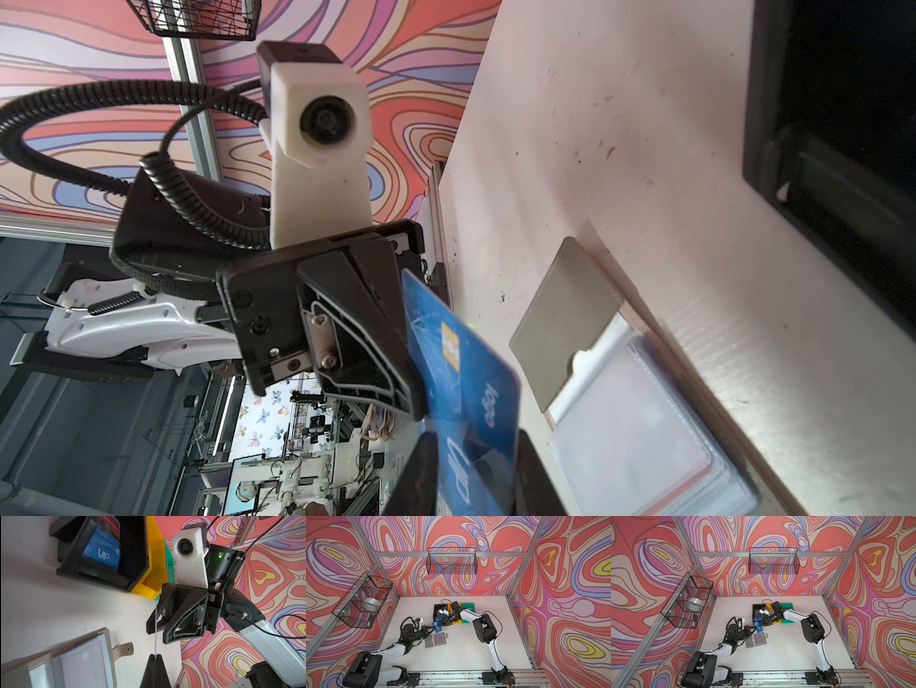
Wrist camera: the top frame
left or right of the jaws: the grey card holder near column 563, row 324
right
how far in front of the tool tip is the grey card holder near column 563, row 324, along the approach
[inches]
roughly 5.0in
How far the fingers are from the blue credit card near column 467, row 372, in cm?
roughly 2.3cm
